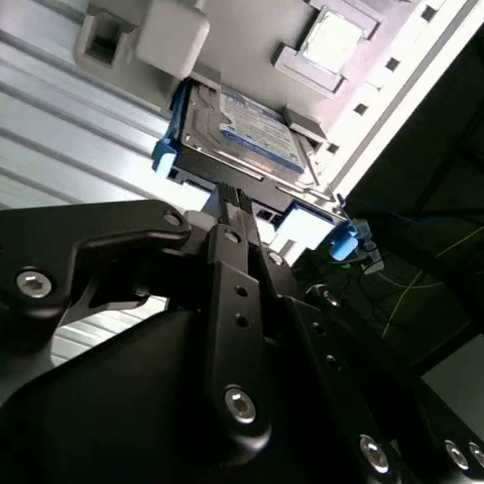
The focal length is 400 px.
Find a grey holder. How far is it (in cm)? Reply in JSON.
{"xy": [169, 41], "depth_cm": 18.0}
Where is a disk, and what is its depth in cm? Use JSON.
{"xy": [251, 131], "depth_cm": 25.8}
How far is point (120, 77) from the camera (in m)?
0.325
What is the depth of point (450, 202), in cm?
130.3
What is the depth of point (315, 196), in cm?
22.4
